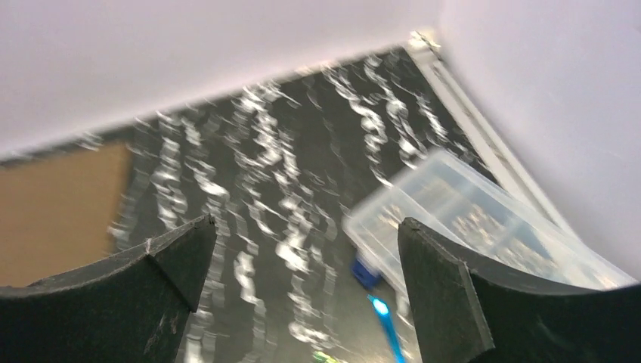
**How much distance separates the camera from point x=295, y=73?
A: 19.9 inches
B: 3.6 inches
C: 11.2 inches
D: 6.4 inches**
A

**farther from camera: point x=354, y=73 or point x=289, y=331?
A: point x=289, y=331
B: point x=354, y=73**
B

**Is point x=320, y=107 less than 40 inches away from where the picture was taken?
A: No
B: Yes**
B

